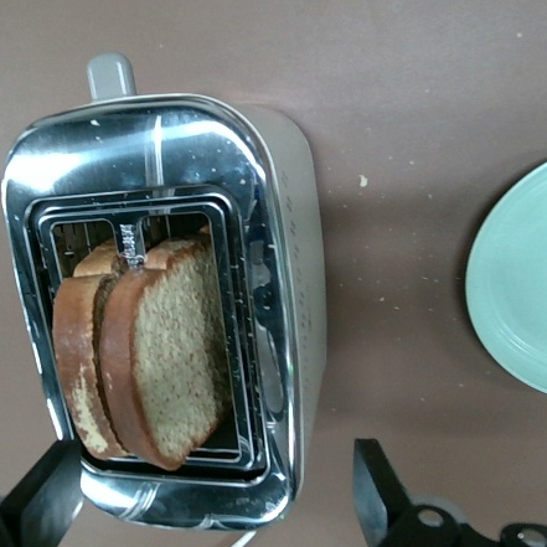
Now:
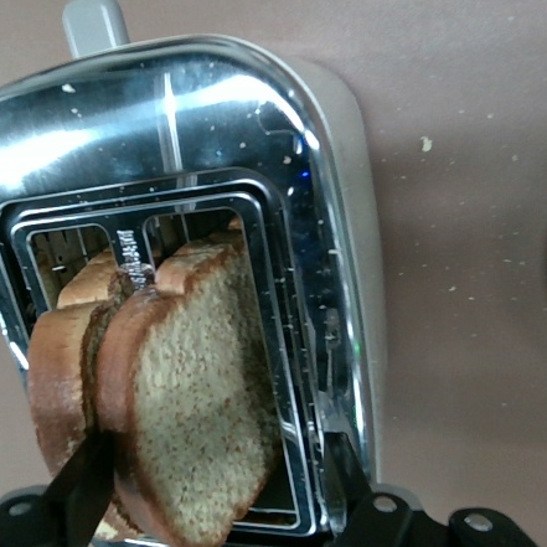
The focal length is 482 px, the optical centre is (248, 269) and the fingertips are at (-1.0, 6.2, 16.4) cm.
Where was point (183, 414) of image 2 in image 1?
[162, 356]
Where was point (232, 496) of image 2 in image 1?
[191, 430]
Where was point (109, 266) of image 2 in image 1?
[111, 251]
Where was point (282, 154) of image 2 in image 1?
[239, 177]
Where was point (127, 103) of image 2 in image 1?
[136, 136]
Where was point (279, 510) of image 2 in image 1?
[225, 450]
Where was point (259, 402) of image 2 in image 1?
[214, 364]
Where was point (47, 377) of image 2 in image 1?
[68, 320]
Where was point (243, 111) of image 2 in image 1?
[215, 147]
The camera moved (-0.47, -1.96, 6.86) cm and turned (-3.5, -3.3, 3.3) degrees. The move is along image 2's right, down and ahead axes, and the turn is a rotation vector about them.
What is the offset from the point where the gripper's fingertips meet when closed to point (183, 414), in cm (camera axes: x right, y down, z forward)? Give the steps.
Match in image 1: (162, 356)
Lens distortion: small
With the camera's turn undone = (162, 356) rotated by (3.5, 3.3, -3.3) degrees = (195, 329)
Parallax in y = 329 - 414 = -85 px
Pixels from centre = 329 - 269 = 60 px
Depth = (focal length * move down - pixels from centre * move ahead) / parallax = (482 * (-1.96) - 60 * 6.86) / (-85) = (-944.72 - 411.6) / (-85) = -1356.32 / (-85) = 16.0 cm
Right of the camera = (x - centre x) * depth / focal length = (183 - 248) * 16.0 / 482 = -2.2 cm
Down from the camera = (y - centre y) * depth / focal length = (414 - 269) * 16.0 / 482 = 4.8 cm
From the fingertips = (right, down, depth) - fingertips = (-2.2, 4.8, 16.0) - (-1.0, 6.2, 16.4) = (-1.2, -1.4, -0.4) cm
Between the fingers? maybe
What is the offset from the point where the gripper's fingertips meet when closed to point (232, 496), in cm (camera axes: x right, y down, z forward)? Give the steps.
Match in image 1: (191, 430)
Lens distortion: small
With the camera's turn undone = (191, 430) rotated by (3.5, 3.3, -3.3) degrees = (228, 399)
Parallax in y = 399 - 496 = -97 px
Pixels from centre = 399 - 269 = 130 px
Depth = (focal length * move down - pixels from centre * move ahead) / parallax = (482 * (-1.96) - 130 * 6.86) / (-97) = (-944.72 - 891.8) / (-97) = -1836.52 / (-97) = 18.9 cm
Right of the camera = (x - centre x) * depth / focal length = (232 - 248) * 18.9 / 482 = -0.6 cm
Down from the camera = (y - centre y) * depth / focal length = (496 - 269) * 18.9 / 482 = 8.9 cm
From the fingertips = (right, down, depth) - fingertips = (-0.6, 8.9, 18.9) - (-1.0, 6.2, 16.4) = (0.4, 2.7, 2.5) cm
Between the fingers? no
